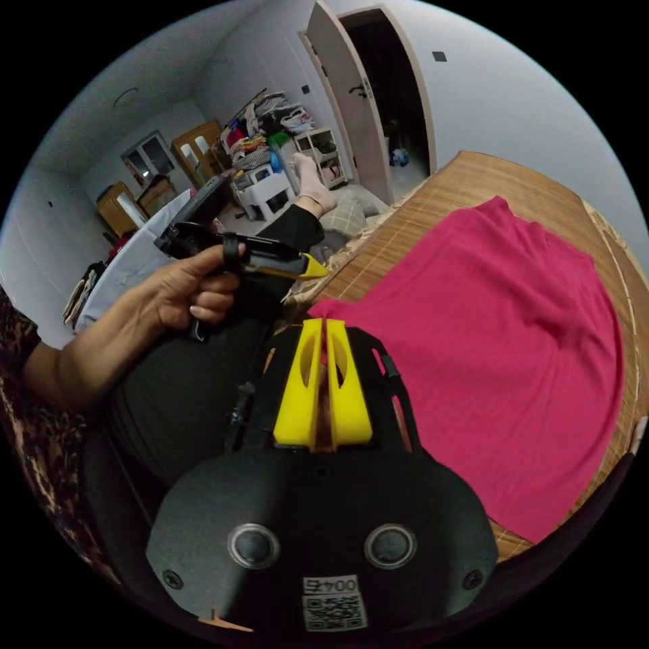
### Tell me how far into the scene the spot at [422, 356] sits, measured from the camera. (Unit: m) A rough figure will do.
0.25 m

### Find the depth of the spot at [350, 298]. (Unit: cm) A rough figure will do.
36 cm

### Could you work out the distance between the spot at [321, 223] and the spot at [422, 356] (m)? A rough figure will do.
0.62 m

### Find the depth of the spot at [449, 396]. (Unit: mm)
210 mm

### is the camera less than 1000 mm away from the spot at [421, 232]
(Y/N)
Y

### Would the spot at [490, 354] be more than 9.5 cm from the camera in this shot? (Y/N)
Y

